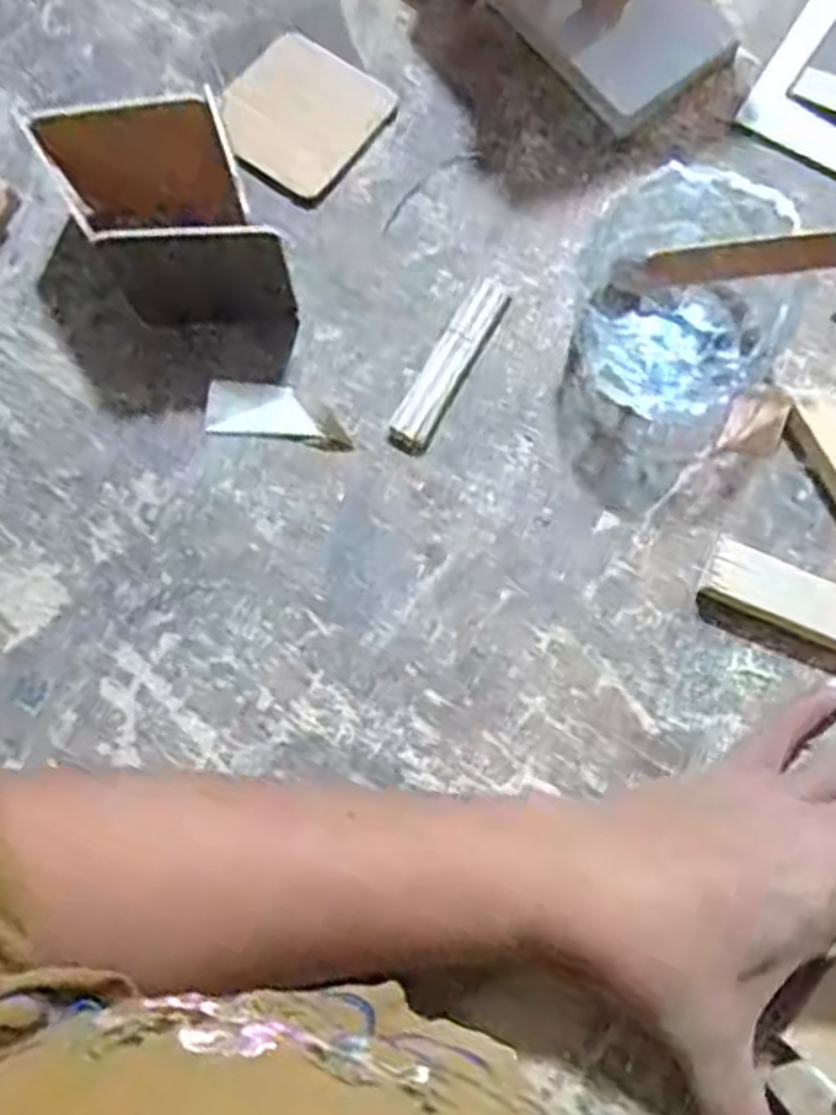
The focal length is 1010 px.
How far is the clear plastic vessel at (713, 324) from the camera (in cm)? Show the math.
Edges: (679, 163), (679, 423)
True span: about 10.6 cm
Span in pixels = 423 - 163 = 260 px
Depth = focal length * true span / span in pixels = 1010 * 10.6 / 260 = 41.2 cm
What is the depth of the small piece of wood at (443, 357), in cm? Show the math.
Edges: (497, 282), (399, 449)
True span: about 8.2 cm
Span in pixels = sqrt((497 - 399)^2 + (449 - 282)^2) = 194 px
Depth = focal length * true span / span in pixels = 1010 * 8.2 / 194 = 42.7 cm
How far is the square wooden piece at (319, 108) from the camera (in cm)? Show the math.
Edges: (344, 60), (251, 169)
True span: about 6.5 cm
Span in pixels = sqrt((344 - 251)^2 + (169 - 60)^2) = 143 px
Depth = focal length * true span / span in pixels = 1010 * 6.5 / 143 = 45.9 cm
